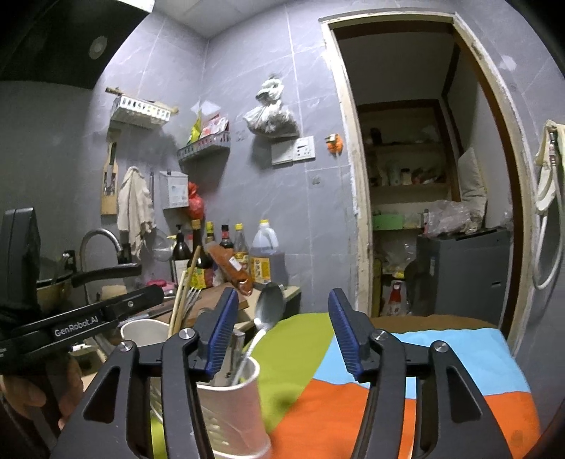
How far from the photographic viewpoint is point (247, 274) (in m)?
0.762

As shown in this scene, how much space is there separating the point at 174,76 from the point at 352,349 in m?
1.312

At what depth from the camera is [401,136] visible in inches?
65.25

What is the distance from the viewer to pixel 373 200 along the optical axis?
184.9 cm

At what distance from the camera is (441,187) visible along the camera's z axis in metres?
1.522

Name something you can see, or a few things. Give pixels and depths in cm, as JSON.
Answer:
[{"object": "shiny metal spoon", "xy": [269, 307], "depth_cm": 18.9}]

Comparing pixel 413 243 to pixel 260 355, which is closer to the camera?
pixel 260 355

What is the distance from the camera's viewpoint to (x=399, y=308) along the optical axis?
142.9cm

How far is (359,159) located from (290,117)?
29.1 centimetres

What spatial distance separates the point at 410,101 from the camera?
1.502 m

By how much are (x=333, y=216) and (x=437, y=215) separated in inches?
29.09

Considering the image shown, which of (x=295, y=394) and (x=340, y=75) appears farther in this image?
(x=340, y=75)

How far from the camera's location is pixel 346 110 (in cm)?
67.6

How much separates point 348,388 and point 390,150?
2018 mm

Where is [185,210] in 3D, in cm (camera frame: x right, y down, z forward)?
(-44.2, -11.9, 93.8)

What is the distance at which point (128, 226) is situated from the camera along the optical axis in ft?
2.174

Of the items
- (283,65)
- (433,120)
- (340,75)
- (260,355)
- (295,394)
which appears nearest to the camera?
(295,394)

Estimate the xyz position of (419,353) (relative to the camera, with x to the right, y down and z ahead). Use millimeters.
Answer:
(54, 46, 63)
